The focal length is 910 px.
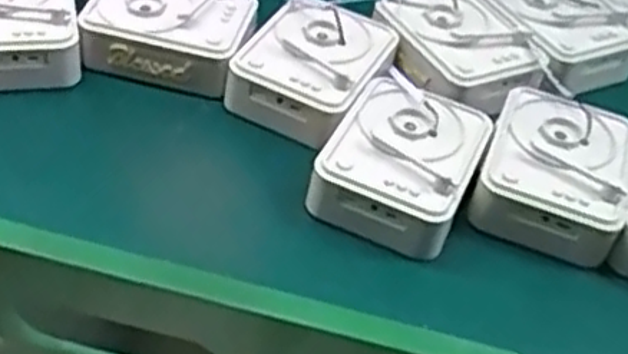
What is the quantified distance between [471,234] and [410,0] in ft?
0.773

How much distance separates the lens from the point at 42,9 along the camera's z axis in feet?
2.258

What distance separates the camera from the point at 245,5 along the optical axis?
0.731 metres

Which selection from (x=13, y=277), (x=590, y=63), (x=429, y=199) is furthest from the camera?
(x=590, y=63)

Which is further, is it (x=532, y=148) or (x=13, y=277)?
(x=532, y=148)

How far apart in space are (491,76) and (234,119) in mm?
200

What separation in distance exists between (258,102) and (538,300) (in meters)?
0.242

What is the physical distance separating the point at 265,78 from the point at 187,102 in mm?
72

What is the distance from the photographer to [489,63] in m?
0.716

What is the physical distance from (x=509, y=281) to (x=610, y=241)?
0.229 feet

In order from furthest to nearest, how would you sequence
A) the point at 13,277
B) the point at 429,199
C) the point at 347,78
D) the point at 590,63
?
the point at 590,63
the point at 347,78
the point at 429,199
the point at 13,277

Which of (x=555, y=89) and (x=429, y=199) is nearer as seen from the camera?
(x=429, y=199)

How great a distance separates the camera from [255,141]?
2.245 ft

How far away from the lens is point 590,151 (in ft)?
2.181

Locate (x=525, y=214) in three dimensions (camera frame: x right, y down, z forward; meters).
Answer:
(0.141, 0.025, 0.618)

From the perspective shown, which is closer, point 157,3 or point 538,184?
point 538,184

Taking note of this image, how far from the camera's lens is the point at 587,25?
762mm

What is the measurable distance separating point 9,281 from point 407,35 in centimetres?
37.4

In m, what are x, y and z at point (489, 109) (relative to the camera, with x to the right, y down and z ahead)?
(0.129, -0.050, 0.682)

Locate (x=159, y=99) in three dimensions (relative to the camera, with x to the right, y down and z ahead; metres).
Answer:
(-0.120, -0.061, 0.706)

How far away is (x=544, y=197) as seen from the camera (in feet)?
2.009

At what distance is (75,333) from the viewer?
0.532 m

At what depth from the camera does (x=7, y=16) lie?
66.9 cm
